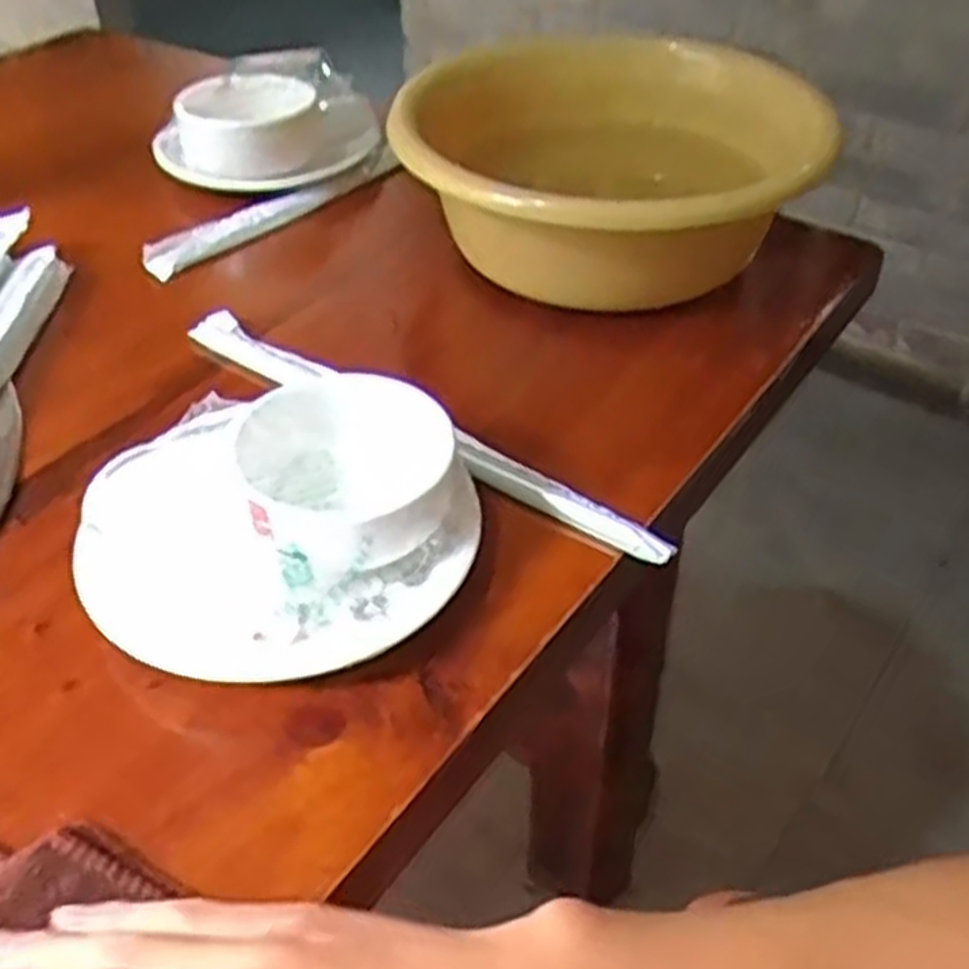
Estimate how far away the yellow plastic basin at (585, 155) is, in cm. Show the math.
Endpoints: (385, 134), (840, 134)
Actual span: about 27.7 cm
Apparent span = 840 - 385 = 455 px
Focal length: about 1010 px
Distance = focal length * actual span / apparent span = 1010 * 27.7 / 455 = 61.5 cm
